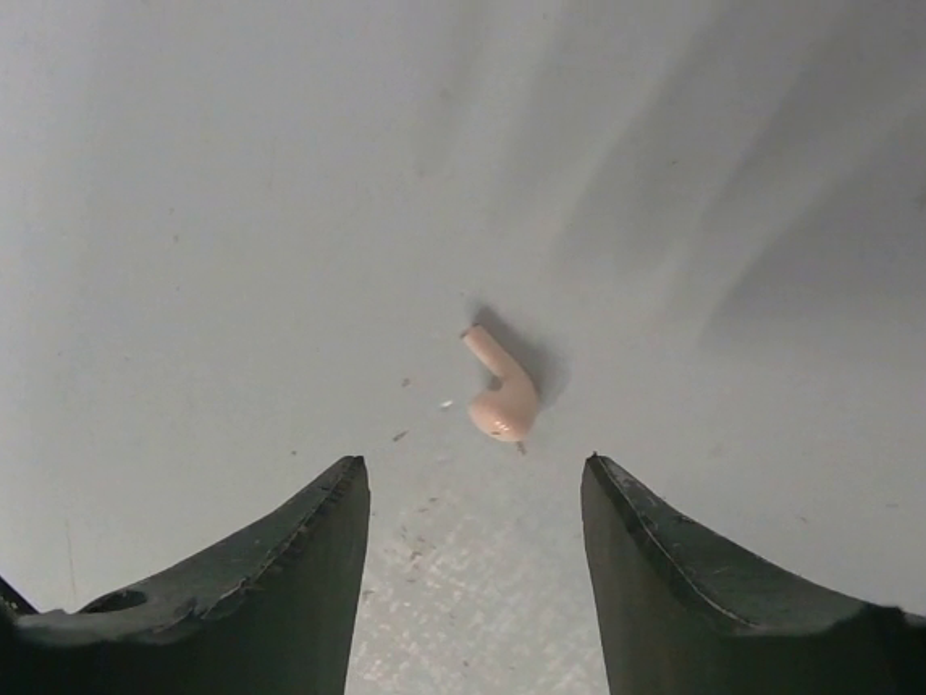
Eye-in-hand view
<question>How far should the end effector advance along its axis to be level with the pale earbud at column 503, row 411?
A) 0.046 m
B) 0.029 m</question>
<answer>B)</answer>
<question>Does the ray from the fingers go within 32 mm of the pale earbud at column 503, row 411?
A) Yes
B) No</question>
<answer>A)</answer>
